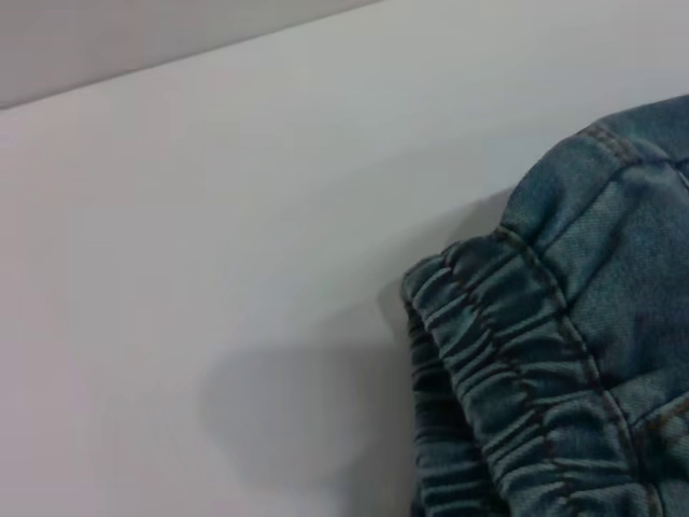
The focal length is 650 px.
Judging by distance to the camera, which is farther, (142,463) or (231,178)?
(231,178)

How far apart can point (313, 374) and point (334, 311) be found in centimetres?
2.9

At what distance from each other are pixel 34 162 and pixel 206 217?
94mm

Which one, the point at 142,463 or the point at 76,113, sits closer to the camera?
the point at 142,463

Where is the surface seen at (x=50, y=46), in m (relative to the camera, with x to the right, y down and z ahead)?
(-0.139, -0.104, 0.323)

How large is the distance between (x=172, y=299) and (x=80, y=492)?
0.082 meters

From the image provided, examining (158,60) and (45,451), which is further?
(158,60)

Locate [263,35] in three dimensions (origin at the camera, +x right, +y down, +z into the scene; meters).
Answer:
(-0.040, -0.126, 0.369)

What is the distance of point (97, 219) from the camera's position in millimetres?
305

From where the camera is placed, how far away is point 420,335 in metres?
0.250

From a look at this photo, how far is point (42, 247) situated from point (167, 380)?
92mm

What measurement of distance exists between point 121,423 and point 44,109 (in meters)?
0.181

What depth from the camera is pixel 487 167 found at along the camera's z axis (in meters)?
0.316

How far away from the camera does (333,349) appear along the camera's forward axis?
0.872 feet

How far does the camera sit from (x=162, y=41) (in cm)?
34.6

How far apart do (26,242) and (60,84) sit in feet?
0.310

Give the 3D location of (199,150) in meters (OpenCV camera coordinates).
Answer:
(-0.067, -0.055, 0.326)

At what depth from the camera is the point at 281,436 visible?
24.7 centimetres

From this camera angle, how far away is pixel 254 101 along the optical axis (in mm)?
343

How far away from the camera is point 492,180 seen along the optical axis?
1.021 ft

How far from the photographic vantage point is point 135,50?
344mm
